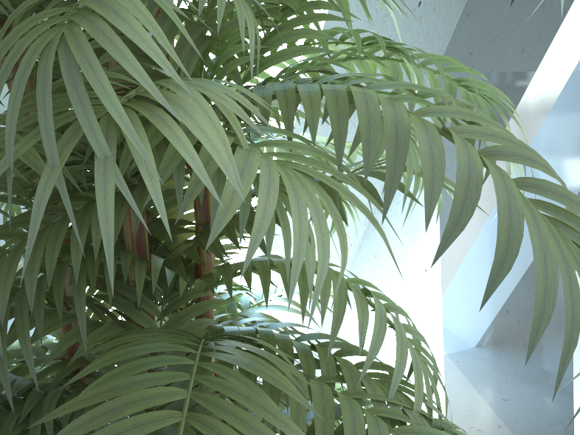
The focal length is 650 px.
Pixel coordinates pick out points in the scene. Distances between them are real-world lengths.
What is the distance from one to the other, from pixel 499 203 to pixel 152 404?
247 millimetres

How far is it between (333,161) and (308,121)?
0.04 metres

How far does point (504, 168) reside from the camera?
1.81 m

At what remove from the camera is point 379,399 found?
0.58m

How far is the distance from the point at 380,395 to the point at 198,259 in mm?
209

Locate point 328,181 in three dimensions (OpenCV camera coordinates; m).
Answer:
(0.03, -0.02, 0.43)

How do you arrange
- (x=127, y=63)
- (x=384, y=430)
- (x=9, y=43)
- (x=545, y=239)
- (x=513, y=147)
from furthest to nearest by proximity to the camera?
(x=384, y=430) → (x=513, y=147) → (x=545, y=239) → (x=9, y=43) → (x=127, y=63)

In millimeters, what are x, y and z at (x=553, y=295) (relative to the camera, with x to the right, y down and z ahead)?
(149, 44, 380)

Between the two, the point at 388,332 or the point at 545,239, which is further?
the point at 388,332

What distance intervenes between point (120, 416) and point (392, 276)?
1.97 metres

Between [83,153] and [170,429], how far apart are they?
0.29 metres

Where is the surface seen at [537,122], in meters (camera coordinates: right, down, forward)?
(0.63, -0.24, 1.69)

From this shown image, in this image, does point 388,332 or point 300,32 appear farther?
point 388,332

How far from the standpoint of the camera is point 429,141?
424 mm

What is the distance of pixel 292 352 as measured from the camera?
63 centimetres

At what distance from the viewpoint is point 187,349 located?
52 cm

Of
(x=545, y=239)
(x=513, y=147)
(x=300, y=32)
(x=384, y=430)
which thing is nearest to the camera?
(x=545, y=239)

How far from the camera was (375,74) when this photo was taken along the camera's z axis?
2.47 feet

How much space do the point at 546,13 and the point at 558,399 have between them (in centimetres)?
98

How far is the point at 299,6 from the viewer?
2.43 ft

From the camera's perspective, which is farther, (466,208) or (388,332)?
(388,332)

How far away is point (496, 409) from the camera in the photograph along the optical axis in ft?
6.36

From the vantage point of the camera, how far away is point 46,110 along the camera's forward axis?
1.02 ft
